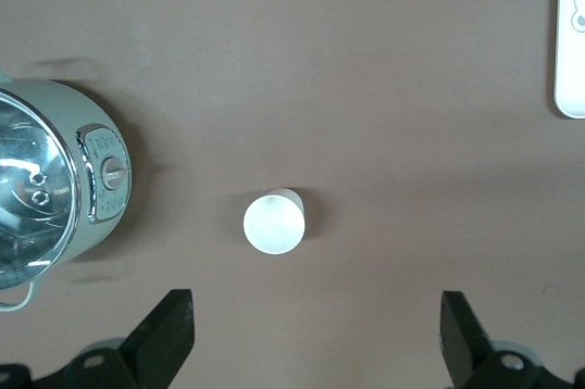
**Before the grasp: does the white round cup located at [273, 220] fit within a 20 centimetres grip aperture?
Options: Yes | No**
Yes

